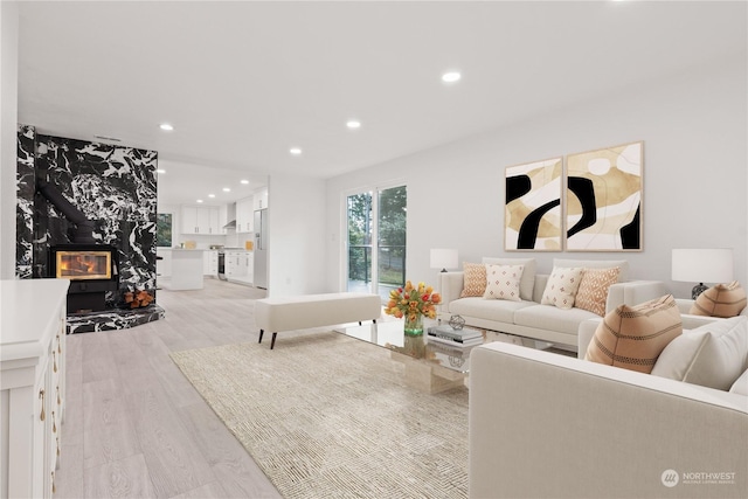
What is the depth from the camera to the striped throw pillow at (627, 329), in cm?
110.1
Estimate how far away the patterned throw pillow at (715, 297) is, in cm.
195.7
